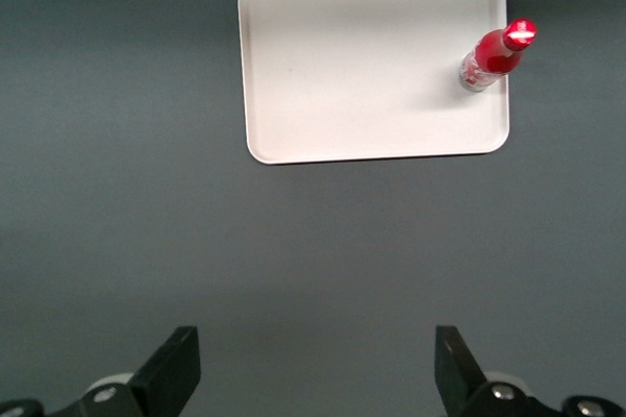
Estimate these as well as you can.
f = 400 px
**how much sideways and how much vertical for the gripper to target the bottle @ 492,55
I need it in cm.**
right 17.4, up 16.7

**Project the fingertip-to-bottle @ 492,55 vector onto the approach axis: how long is it? I need it in cm.**
30.0

